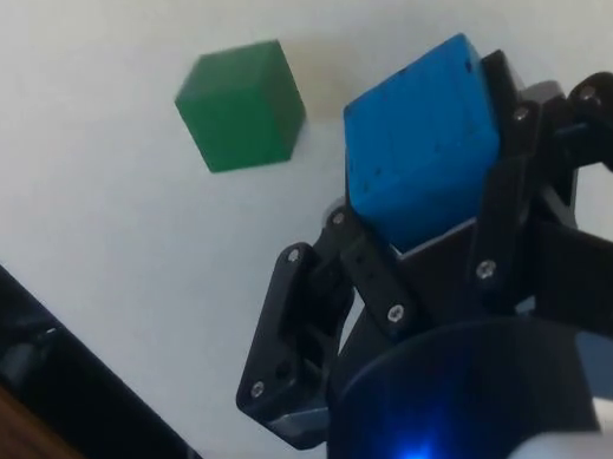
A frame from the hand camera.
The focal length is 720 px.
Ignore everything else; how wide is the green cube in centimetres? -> 6.9 centimeters
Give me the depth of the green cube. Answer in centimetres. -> 37.1 centimeters
